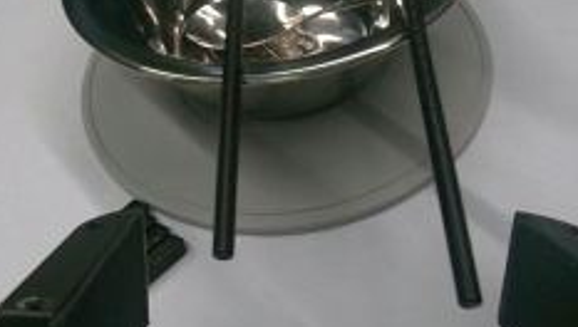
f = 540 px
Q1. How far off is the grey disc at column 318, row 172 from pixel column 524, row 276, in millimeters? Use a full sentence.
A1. The distance of pixel column 524, row 276 from the grey disc at column 318, row 172 is about 100 millimeters.

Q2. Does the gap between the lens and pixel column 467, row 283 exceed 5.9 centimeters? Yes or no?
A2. yes

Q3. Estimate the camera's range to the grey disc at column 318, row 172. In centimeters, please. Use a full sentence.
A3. The range from the camera to the grey disc at column 318, row 172 is 18.2 centimeters.

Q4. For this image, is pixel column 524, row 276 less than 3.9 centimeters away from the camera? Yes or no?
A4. no

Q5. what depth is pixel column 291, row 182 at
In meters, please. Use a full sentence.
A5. Pixel column 291, row 182 lies at roughly 0.180 meters from the camera.

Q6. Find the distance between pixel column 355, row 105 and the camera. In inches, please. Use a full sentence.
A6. The range from the camera to pixel column 355, row 105 is 7.8 inches.

